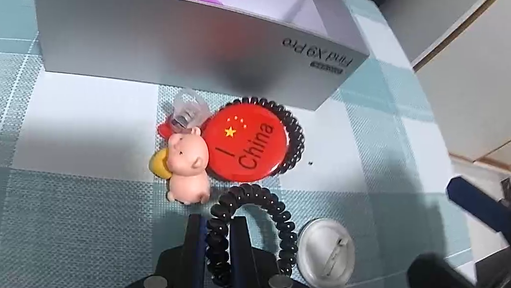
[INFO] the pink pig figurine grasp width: 1.8 cm
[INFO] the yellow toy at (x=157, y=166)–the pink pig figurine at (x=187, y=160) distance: 1.7 cm
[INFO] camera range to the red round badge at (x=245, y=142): 14.7 cm
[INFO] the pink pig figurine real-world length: 3.3 cm
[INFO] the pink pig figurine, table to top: 1.9 cm
